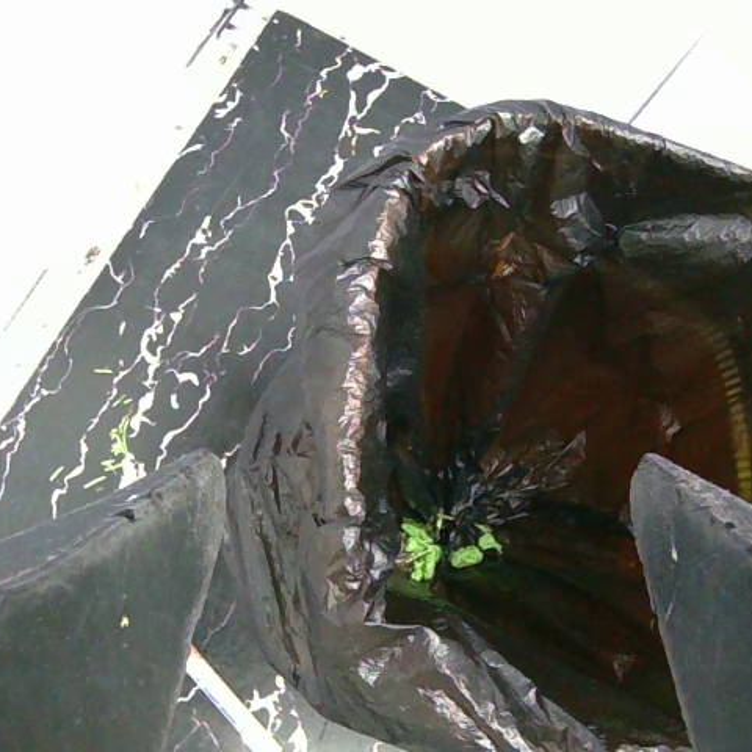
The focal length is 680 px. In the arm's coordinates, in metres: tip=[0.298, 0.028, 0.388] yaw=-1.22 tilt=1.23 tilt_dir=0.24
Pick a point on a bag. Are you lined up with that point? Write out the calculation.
Bag: pixel (589, 304)
Going straight down, the gripper lands at: (362, 511)
Offset right in the picture ≈ 0.148 m
Offset up in the picture ≈ 0.141 m
Picture right, in the arm's axes = (cos(yaw), sin(yaw)) = (cos(-1.22), sin(-1.22)) = (0.344, -0.939)
Picture up, in the arm's axes = (-sin(yaw), cos(yaw)) = (0.939, 0.344)
Move = offset right × picture right + offset up × picture up = 0.148 × (0.344, -0.939) + 0.141 × (0.939, 0.344) = (0.183, -0.090) m
Target = tip + move = (0.298, 0.028) + (0.183, -0.090) = (0.481, -0.062) m
Distance to move = √(0.183² + (-0.090)²) = 0.204 m
Lined up (within 0.02 m)? 0.204 ≥ 0.02, so no
